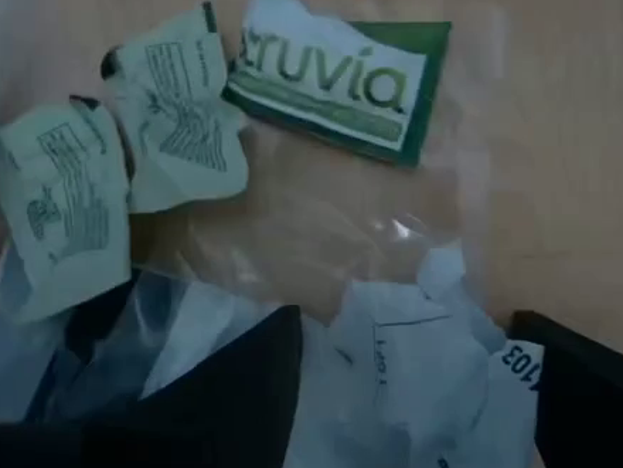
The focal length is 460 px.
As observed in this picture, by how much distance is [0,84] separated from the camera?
0.385 ft

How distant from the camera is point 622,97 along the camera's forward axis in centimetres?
10.0

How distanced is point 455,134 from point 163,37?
69 mm

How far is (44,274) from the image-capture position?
0.366 ft

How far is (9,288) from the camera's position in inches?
4.42

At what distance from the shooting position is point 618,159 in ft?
0.328

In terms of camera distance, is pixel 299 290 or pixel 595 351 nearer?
pixel 595 351

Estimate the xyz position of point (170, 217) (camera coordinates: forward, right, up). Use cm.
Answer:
(11.3, -3.3, 0.4)

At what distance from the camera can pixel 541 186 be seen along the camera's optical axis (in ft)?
0.335

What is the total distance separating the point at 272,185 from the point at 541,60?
0.226ft

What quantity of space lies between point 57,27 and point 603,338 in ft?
0.486

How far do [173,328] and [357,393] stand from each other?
1.78 inches

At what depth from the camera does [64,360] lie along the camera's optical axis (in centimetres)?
11.4

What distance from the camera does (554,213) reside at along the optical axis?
4.00 inches

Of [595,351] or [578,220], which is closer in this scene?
[595,351]

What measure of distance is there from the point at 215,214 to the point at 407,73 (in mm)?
55

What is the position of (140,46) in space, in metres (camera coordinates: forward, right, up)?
(0.108, -0.038, 0.042)

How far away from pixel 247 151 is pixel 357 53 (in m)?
0.034

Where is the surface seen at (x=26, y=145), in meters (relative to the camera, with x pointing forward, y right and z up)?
(0.114, -0.066, 0.021)

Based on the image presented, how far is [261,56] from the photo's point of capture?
108 millimetres
